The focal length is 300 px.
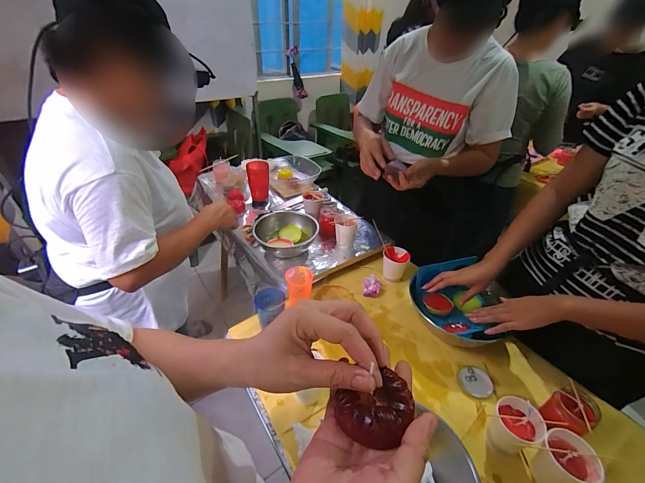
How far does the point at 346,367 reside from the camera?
0.239 meters

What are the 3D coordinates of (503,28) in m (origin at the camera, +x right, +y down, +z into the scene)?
(0.590, -0.697, 0.989)

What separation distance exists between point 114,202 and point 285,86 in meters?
1.827

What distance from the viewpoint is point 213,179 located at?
4.060 feet

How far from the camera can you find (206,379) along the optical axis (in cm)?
27.9

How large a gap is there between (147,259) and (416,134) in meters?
0.754

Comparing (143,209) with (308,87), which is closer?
(143,209)

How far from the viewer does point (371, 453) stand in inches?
9.06

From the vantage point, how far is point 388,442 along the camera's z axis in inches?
8.97

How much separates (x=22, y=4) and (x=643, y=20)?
2.484m

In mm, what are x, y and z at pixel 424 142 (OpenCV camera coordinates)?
(292, -283, 865)

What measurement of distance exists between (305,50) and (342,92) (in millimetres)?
426

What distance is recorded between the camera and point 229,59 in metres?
1.535

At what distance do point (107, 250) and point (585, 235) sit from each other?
0.915 metres

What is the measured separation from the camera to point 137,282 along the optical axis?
0.604 m

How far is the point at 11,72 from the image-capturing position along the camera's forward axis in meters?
1.048

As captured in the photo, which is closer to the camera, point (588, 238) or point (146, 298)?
point (588, 238)

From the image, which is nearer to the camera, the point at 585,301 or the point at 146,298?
the point at 585,301

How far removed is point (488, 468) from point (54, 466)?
61.3cm

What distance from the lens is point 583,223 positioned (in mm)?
599

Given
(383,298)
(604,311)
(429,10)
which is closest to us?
(604,311)

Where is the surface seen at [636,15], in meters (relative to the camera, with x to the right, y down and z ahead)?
(1.409, -1.014, 1.360)

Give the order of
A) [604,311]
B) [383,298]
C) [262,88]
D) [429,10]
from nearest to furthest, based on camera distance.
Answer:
[604,311], [383,298], [429,10], [262,88]
